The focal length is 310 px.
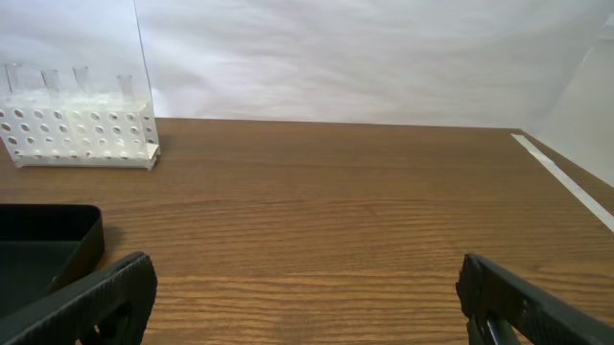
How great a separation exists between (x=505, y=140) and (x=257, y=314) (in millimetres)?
613

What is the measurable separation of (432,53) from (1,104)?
659 millimetres

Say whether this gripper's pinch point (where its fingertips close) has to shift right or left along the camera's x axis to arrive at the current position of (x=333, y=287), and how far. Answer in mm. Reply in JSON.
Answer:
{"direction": "right", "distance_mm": 25}

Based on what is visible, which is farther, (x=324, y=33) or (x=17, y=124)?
(x=324, y=33)

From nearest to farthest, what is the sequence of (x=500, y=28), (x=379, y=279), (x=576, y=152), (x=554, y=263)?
(x=379, y=279) < (x=554, y=263) < (x=500, y=28) < (x=576, y=152)

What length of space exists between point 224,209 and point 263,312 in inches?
5.97

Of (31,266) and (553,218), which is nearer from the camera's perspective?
(31,266)

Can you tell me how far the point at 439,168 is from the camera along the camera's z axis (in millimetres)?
515

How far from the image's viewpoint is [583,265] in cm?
34.9

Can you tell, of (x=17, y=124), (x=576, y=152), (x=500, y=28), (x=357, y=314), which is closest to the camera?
(x=357, y=314)

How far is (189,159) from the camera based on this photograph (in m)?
0.48

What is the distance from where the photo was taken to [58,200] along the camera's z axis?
37.2cm

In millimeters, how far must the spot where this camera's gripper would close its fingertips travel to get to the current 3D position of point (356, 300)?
214

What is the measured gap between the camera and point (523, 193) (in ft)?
1.55

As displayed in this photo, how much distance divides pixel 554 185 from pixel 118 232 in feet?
2.05

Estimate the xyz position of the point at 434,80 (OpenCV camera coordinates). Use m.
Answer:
(0.250, -0.189, 0.615)

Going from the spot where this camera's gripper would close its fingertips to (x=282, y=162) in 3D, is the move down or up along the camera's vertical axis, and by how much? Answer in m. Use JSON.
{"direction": "up", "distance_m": 0.050}

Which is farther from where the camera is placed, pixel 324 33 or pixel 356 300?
pixel 324 33

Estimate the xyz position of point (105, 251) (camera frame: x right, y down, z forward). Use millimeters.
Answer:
(-204, 77, 313)

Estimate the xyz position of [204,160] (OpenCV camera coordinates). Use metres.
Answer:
(-0.156, -0.023, 0.476)

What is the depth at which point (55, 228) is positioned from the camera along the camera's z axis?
1.013 feet

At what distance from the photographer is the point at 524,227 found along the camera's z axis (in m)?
0.40

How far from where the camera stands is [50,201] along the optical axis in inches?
14.59

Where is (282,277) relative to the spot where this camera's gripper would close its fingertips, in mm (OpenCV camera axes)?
(-24, 70, 206)

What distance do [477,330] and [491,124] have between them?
0.72 m

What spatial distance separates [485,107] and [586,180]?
22.7 centimetres

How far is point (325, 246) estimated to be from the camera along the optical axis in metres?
0.34
